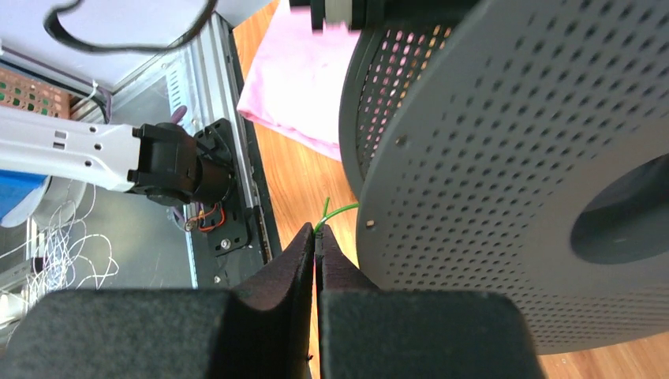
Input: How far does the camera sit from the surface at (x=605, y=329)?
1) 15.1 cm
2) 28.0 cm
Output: 1
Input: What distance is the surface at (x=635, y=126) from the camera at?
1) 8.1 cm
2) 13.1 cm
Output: 1
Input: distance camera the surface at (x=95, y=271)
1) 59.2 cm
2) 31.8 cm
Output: 1
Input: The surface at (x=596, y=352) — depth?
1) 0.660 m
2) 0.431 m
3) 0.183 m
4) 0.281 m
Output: 4
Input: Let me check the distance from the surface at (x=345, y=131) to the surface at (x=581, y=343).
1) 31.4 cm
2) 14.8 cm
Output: 2
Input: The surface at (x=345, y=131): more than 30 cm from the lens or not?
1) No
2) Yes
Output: 1
